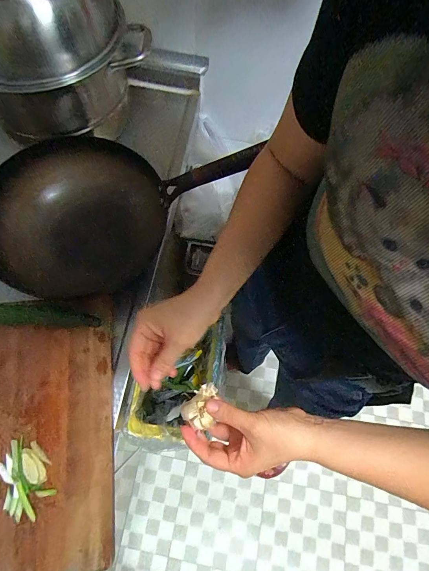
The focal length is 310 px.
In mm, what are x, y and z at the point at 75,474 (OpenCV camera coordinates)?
(-198, 266, 410)

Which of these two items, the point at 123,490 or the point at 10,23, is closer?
the point at 10,23

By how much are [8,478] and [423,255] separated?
54.4cm

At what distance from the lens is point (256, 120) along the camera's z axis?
2.699 ft

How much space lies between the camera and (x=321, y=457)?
1.032 feet

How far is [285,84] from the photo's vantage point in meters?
0.777

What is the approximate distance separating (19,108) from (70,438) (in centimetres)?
51.7

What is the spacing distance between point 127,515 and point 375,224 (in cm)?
123.1

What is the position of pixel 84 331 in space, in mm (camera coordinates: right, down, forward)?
(-212, 75, 474)

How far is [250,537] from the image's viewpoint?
41.65 inches

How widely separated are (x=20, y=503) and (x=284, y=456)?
13.93 inches

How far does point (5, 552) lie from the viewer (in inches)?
14.44

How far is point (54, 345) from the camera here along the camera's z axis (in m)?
0.465

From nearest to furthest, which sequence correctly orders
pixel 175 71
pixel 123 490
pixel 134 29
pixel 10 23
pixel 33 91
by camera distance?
1. pixel 10 23
2. pixel 33 91
3. pixel 134 29
4. pixel 175 71
5. pixel 123 490

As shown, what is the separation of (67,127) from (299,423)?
23.76 inches

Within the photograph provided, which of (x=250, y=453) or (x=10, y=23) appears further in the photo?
(x=10, y=23)

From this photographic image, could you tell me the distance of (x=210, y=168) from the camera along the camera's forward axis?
505mm

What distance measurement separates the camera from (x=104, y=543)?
382mm

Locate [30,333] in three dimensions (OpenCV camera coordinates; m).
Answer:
(-0.295, 0.078, 0.464)

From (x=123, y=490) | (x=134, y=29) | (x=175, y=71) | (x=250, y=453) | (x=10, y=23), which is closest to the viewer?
(x=250, y=453)

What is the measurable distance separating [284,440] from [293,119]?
1.151ft

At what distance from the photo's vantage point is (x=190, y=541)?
1.034 metres

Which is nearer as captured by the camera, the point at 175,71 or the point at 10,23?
the point at 10,23
